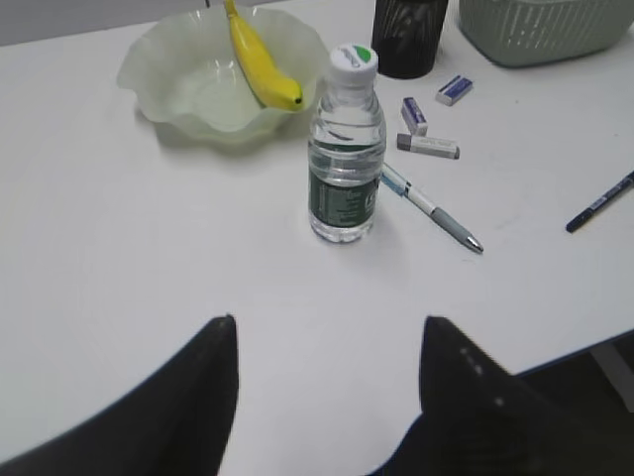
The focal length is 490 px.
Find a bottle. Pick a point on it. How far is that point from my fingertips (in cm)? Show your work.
Where the fingertips would meet: at (328, 363), depth ≈ 12.0 cm
Bottle: at (344, 160), depth ≈ 34.2 cm
Ahead = object depth − fingertip depth = 34.2 − 12.0 = 22.2 cm
Right of the fingertips ≈ 1.6 cm
Down from the fingertips ≈ -7.7 cm
Total distance = √(ahead² + right² + down²) = √(22.2² + 1.6² + (-7.7)²) = 23.6 cm
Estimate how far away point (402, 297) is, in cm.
39.3
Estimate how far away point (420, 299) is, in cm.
39.1
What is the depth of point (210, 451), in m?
0.10
